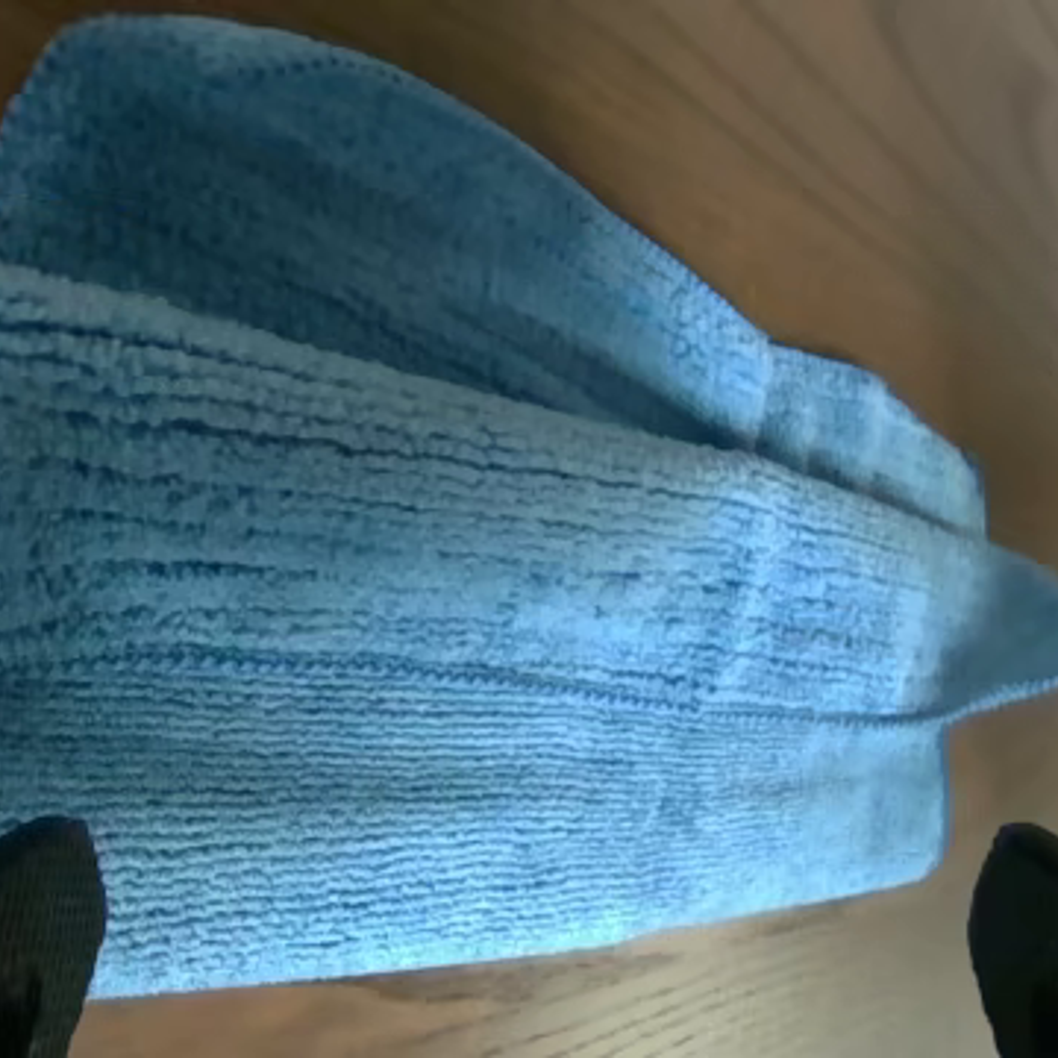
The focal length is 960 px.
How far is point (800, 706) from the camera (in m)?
0.224
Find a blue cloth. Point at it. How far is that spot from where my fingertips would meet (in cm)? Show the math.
Where the fingertips would meet: at (518, 868), depth ≈ 9.5 cm
Blue cloth: at (477, 642), depth ≈ 15.6 cm
Forward = object depth − fingertip depth = 15.6 − 9.5 = 6.1 cm
Right of the fingertips ≈ -0.7 cm
Down from the fingertips ≈ -1.6 cm
Total distance = √(forward² + right² + down²) = √(6.1² + (-0.7)² + (-1.6)²) = 6.3 cm
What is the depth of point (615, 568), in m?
0.170
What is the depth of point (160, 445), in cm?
11.2
